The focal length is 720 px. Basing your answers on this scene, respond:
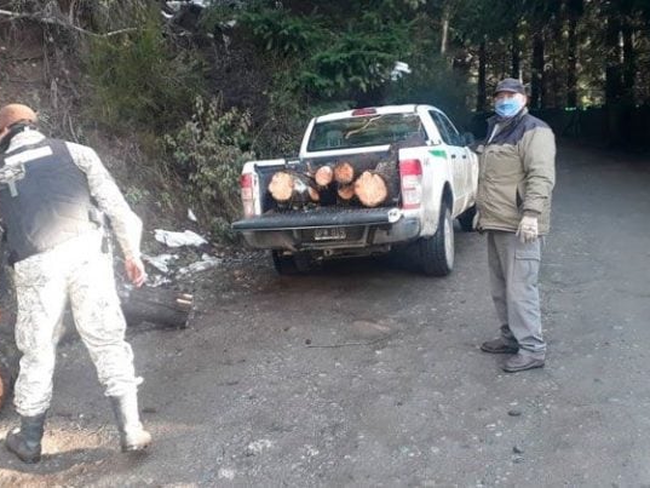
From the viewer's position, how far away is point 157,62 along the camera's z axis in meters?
9.18

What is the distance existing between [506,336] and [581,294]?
1688 mm

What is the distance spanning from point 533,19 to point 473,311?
1848cm

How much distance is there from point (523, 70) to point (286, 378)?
31786 millimetres

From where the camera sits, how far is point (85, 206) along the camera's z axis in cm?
386

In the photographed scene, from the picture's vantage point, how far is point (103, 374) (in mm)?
3932

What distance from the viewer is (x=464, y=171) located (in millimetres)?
8385

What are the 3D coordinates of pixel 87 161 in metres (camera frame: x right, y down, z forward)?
(-1.31, -0.45, 3.93)

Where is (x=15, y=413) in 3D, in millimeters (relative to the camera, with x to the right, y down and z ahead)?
(-1986, 1086, 4552)

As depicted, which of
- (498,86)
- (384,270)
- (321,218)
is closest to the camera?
(498,86)

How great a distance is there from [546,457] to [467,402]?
0.77 m

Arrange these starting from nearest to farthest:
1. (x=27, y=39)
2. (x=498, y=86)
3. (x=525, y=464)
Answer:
(x=525, y=464)
(x=498, y=86)
(x=27, y=39)

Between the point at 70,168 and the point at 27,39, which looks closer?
the point at 70,168

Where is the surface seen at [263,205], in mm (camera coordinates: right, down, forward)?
(-605, -379, 6997)

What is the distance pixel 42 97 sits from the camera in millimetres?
8723

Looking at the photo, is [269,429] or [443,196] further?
[443,196]

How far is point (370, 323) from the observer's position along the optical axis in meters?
6.12

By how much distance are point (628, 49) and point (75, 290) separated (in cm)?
2211

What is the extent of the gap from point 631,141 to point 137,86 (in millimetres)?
16180

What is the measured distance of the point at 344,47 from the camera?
33.7ft

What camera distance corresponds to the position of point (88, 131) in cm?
863

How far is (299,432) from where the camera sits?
4.20m
